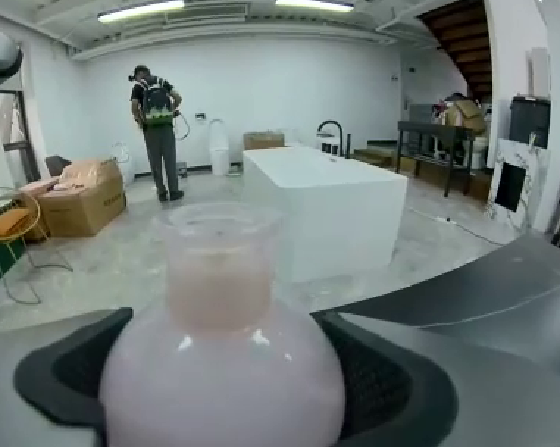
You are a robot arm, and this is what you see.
[request] Estimate depth: pixel [343, 52].
[reply] Approx. 3.59 m.
[request] Please identify which of pixel [356, 238] and pixel [78, 63] is nearest the camera.
[reply] Pixel [356, 238].
[request] Does pixel [171, 78] sit beyond the 7 m mark from the camera? Return a boolean.
[reply] False
[request] Need depth of pixel [62, 78] from the camera.
[reply] Approx. 1.99 m.
[request] is the camera less than 2 m away from pixel [87, 156]
Return a boolean.
[reply] False
[request] What's the distance from my viewpoint to pixel [53, 78]?
[reply] Approx. 1.82 m.
